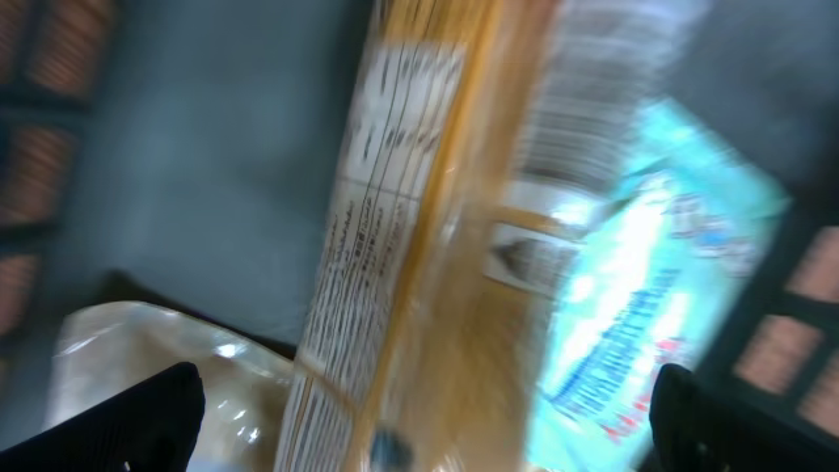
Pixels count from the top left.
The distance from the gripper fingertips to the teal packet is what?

111 mm

